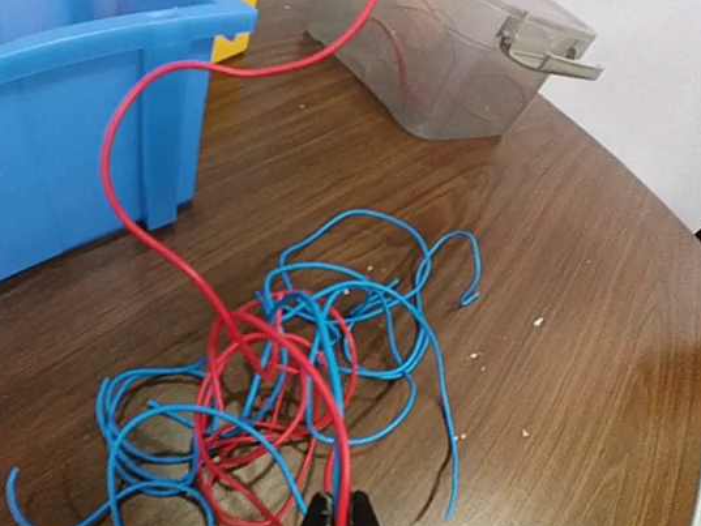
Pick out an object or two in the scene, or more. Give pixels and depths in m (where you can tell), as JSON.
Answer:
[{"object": "cables", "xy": [285, 388]}, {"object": "red strand", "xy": [342, 449]}, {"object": "blue bin", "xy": [24, 127], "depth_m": 0.119}, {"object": "clear tub", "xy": [454, 48]}]

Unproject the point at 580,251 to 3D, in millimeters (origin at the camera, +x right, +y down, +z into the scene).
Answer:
(183, -11, 318)

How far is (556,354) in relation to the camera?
0.795ft

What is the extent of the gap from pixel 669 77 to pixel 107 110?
59.5 centimetres

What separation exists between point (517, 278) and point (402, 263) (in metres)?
0.083

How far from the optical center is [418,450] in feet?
0.592

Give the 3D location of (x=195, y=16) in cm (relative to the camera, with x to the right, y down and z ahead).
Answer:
(-5.3, -8.7, 13.0)

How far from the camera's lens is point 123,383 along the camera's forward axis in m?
0.157

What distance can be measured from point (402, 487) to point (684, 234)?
1.608ft

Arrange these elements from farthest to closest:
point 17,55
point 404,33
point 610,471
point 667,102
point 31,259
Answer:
1. point 667,102
2. point 404,33
3. point 610,471
4. point 31,259
5. point 17,55

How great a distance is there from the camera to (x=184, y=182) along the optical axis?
0.206 metres

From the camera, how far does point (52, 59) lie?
0.105 metres

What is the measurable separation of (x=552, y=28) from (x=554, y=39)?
0.045 feet

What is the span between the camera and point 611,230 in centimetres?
36.0

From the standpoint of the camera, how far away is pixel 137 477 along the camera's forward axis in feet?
0.451

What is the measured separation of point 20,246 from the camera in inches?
6.13

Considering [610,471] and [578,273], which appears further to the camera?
[578,273]

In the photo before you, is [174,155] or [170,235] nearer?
[174,155]
